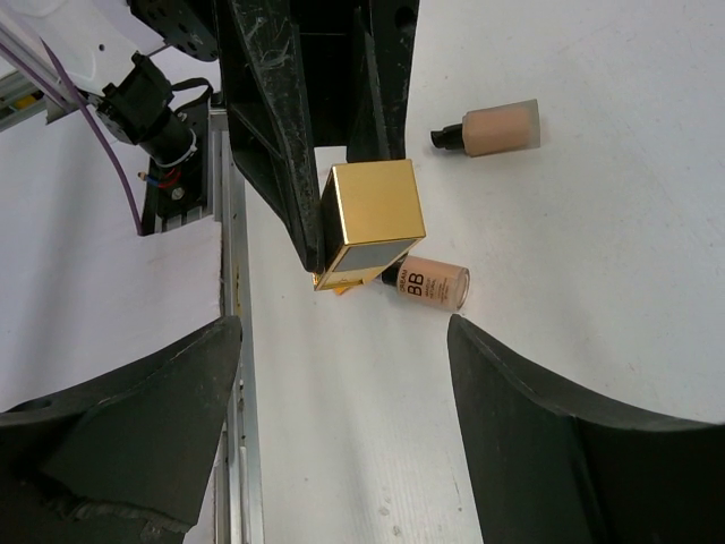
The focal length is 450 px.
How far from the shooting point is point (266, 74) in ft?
0.453

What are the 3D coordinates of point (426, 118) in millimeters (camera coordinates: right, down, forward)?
(69, -175, 484)

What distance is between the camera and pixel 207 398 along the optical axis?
12.0 cm

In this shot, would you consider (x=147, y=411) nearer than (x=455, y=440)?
Yes

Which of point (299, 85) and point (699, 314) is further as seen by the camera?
point (699, 314)

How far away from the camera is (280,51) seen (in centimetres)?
13.9

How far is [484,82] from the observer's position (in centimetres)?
47.9

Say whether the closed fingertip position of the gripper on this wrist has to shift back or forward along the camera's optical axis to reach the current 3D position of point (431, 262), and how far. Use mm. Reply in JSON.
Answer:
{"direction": "forward", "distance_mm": 218}

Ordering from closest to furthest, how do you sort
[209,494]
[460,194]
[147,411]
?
[147,411]
[209,494]
[460,194]

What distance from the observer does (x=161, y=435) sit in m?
0.092

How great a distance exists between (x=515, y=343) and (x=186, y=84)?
61.8 cm

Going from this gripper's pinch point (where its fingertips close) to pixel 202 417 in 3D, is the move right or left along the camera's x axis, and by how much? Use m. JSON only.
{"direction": "left", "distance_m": 0.036}

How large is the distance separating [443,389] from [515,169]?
0.710 ft

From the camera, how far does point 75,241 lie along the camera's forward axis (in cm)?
61.0

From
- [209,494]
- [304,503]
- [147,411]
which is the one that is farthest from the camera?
[209,494]

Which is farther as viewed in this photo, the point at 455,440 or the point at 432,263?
the point at 432,263

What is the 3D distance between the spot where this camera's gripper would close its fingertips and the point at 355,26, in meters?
0.108

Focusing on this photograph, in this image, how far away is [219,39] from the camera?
15.6 centimetres

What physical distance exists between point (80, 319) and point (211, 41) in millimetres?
423

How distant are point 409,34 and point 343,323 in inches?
11.23

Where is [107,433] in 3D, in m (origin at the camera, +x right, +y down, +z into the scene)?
(-0.042, 0.026, 0.073)

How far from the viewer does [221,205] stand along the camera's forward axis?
0.542 m

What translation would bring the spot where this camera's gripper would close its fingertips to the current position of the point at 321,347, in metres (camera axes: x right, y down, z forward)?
(-0.032, 0.046, 0.253)

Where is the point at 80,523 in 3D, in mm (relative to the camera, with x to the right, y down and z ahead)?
(-45, 39, 70)

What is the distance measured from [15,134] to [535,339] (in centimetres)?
98.7

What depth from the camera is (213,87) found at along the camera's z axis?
658 mm

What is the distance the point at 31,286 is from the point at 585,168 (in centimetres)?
69.4
